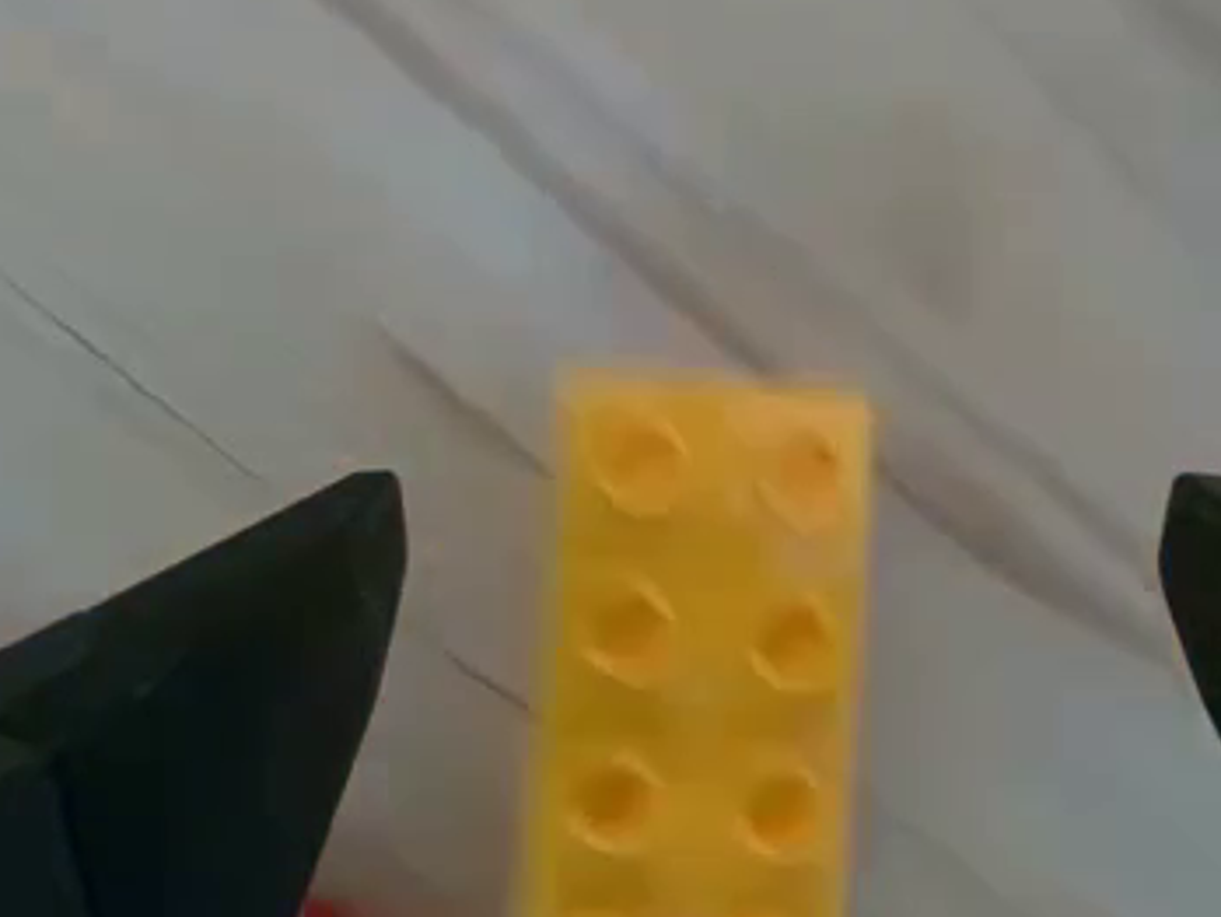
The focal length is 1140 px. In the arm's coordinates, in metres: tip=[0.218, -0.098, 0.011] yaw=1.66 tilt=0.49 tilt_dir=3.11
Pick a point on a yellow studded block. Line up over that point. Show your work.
Yellow studded block: at (704, 645)
Spot straight below the gripper: (793, 526)
Error right in the image ≈ -0.008 m
Error up in the image ≈ -0.011 m
Image right, in the arm's axes = (cos(yaw), sin(yaw)) = (cos(1.66), sin(1.66)) = (-0.089, 0.996)
Image up, in the arm's axes = (-sin(yaw), cos(yaw)) = (-0.996, -0.089)
Move = error right × image right + error up × image up = -0.008 × (-0.089, 0.996) + (-0.011) × (-0.996, -0.089) = (0.012, -0.007) m
Goal = tip + move = (0.218, -0.098) + (0.012, -0.007) = (0.230, -0.105) m
Length of the move = √(0.012² + (-0.007)²) = 0.014 m
Already lined up (within 0.02 m)? 0.014 < 0.02, so yes
